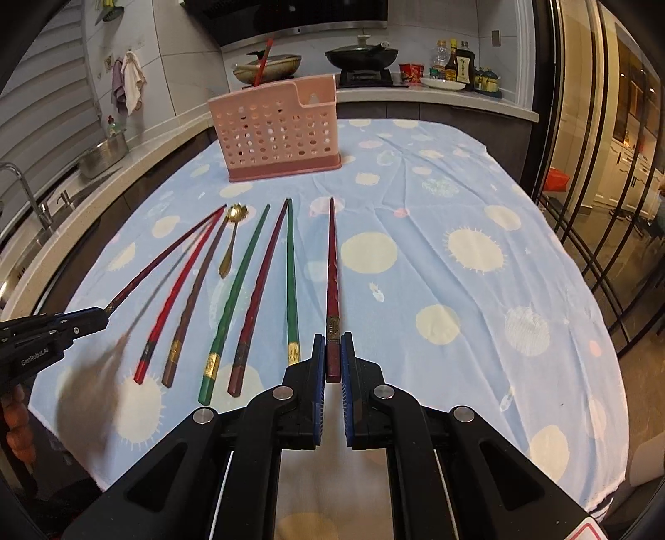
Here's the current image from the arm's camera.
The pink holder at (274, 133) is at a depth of 32 cm.
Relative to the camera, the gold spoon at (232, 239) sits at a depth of 27 cm.
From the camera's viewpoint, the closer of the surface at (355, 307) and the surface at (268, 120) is the surface at (355, 307).
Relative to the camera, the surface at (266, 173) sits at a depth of 37 cm.
